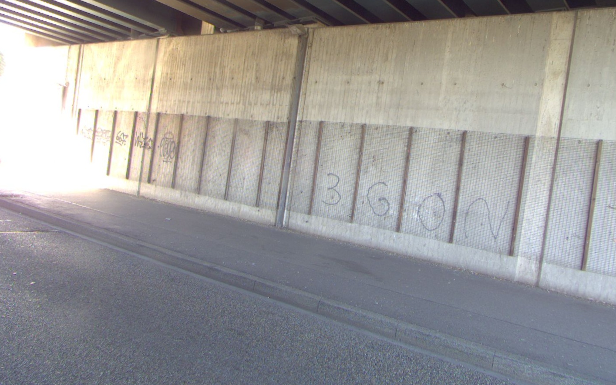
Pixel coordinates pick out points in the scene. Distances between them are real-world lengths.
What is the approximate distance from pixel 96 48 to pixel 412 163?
39.1ft

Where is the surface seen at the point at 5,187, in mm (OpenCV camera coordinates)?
(-7934, -144, 11874)

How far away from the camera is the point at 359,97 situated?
897 cm

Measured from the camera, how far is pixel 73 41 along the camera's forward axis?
56.5 feet

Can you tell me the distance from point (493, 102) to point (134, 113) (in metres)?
10.5

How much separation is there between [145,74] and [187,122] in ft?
8.29

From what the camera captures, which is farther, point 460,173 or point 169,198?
point 169,198

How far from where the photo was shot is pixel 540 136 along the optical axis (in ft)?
22.9

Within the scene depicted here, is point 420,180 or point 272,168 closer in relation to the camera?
point 420,180

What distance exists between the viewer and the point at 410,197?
823cm

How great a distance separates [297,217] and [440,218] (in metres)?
3.33

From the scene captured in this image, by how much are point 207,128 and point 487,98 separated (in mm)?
7125

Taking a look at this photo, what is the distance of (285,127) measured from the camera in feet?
33.0

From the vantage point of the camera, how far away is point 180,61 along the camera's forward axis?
12.4 meters

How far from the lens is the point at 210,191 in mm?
11399

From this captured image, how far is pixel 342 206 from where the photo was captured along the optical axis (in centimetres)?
911

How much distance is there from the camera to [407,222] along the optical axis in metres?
8.26

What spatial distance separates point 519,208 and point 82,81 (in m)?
14.5

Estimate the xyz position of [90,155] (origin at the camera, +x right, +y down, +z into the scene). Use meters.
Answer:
(-7.13, -1.19, 14.67)

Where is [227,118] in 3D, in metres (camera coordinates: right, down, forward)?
(-2.05, -1.84, 11.14)

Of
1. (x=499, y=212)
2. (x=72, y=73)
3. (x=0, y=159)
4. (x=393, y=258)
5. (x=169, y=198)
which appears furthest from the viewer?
(x=0, y=159)

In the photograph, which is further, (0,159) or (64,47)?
(0,159)

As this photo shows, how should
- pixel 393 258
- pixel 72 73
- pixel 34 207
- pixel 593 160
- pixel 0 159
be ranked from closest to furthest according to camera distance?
pixel 593 160 < pixel 393 258 < pixel 34 207 < pixel 72 73 < pixel 0 159
